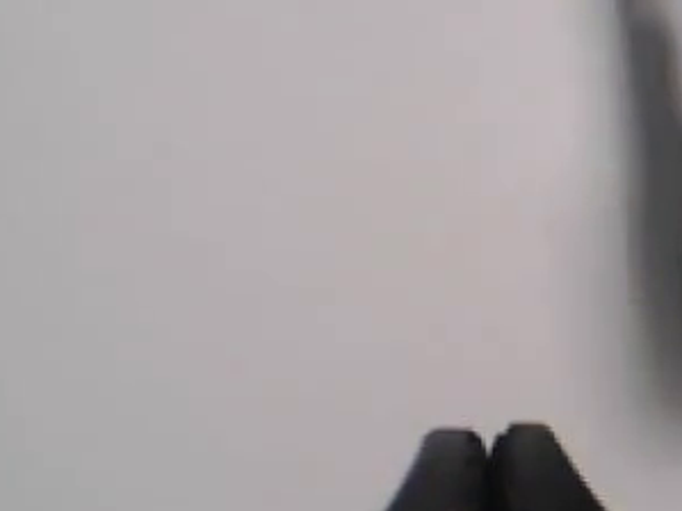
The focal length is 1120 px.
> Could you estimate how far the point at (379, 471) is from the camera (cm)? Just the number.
32.1
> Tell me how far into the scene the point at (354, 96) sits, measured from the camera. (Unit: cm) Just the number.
32.7
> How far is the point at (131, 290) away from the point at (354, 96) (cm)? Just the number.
8.3
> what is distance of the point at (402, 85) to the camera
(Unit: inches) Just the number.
12.9
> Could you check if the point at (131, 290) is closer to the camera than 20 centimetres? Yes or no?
no
